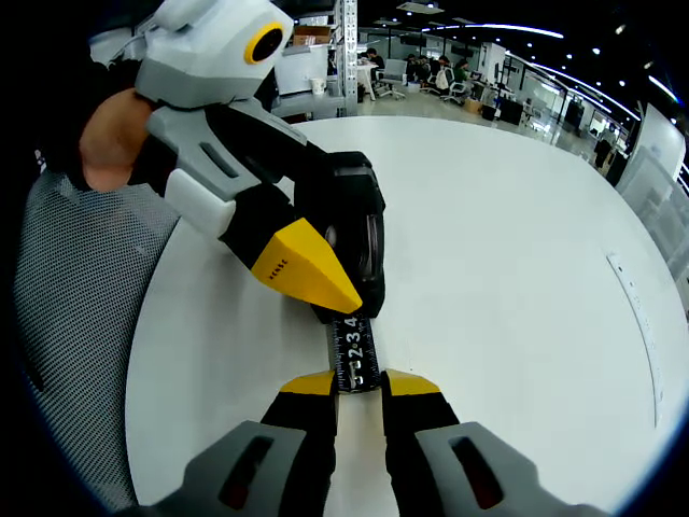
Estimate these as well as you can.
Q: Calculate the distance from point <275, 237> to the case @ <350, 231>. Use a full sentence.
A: Measured in 3D, the distance from point <275, 237> to the case @ <350, 231> is 38 mm.
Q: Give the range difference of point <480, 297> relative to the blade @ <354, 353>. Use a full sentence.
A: Subtracting the depth of the blade @ <354, 353> from that of point <480, 297> gives 36 mm.
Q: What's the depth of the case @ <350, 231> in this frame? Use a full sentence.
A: The case @ <350, 231> has a depth from the camera of 107 mm.
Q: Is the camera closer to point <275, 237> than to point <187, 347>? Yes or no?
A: yes
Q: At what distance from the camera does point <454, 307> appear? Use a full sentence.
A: Looking through the camera, point <454, 307> is about 149 mm away.
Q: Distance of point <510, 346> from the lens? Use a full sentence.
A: Seen from the camera, point <510, 346> lies at a depth of 127 mm.
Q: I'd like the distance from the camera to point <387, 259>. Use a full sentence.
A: The distance between the lens and point <387, 259> is 178 mm.
